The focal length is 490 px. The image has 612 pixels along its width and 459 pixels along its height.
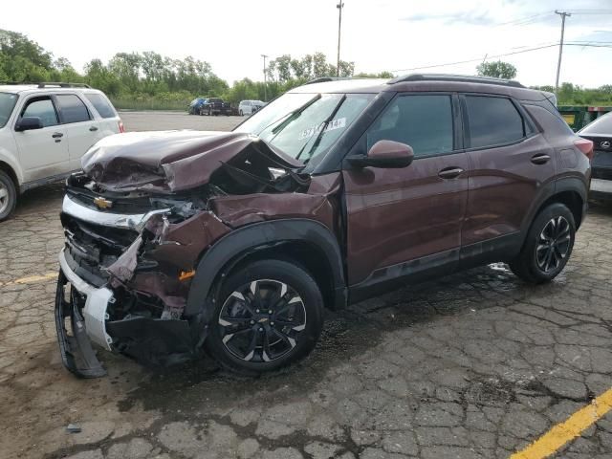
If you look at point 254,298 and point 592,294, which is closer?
point 254,298

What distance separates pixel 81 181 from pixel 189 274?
1.38 meters

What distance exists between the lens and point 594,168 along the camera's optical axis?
7.24 metres

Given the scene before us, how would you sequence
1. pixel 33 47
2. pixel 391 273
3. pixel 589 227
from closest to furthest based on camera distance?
pixel 391 273 → pixel 589 227 → pixel 33 47

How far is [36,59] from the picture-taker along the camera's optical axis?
77688 millimetres

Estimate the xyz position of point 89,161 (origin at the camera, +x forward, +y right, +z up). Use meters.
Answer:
(3.17, -1.41, 0.45)

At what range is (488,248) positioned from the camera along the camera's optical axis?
13.0 ft

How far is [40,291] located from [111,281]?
2.30 metres

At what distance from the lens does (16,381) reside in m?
3.03

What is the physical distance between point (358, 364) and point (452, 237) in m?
1.22

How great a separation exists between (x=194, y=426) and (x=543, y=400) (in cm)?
201

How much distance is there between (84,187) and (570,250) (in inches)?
169

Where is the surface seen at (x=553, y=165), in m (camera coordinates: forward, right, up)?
(4.22, 2.15, 0.55)

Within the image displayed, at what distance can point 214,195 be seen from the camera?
271 cm

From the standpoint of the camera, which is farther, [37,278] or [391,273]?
[37,278]

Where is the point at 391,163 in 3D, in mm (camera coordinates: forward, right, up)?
(2988, 526, 403)

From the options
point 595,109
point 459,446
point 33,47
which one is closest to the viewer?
point 459,446

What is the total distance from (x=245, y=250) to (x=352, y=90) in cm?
156

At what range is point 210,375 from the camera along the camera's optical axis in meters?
3.08

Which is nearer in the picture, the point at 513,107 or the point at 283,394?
the point at 283,394

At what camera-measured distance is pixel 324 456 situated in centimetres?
239

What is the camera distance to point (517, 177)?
13.0 feet

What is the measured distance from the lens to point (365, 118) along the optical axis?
10.6ft
